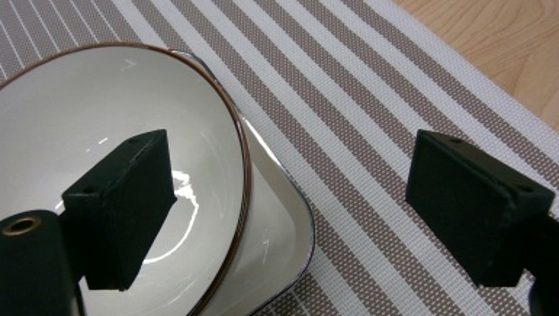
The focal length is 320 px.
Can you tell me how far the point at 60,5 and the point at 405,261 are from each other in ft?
0.977

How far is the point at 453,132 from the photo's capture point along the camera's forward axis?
0.585 feet

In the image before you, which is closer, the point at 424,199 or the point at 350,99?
the point at 424,199

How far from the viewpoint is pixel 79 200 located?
0.066 metres

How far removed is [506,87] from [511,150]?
40 millimetres

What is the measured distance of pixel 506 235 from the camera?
6.9cm

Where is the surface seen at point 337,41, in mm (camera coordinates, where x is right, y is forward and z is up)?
(38, 207, 76)

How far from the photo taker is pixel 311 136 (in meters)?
0.183

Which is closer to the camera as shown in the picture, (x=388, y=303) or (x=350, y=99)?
(x=388, y=303)

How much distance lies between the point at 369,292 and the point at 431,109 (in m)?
0.108

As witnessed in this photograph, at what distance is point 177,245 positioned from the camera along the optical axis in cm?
16.3

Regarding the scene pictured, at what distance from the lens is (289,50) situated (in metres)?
0.207

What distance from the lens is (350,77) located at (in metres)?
0.196

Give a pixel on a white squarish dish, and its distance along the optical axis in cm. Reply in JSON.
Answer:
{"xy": [276, 239], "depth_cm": 16.2}

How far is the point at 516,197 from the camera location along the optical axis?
66mm

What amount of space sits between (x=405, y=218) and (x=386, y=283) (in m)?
0.034

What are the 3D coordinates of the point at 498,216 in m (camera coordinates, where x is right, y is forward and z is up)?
(0.048, 0.069, -0.013)

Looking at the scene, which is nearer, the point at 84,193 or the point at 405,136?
the point at 84,193

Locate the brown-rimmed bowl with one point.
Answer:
(37, 129)
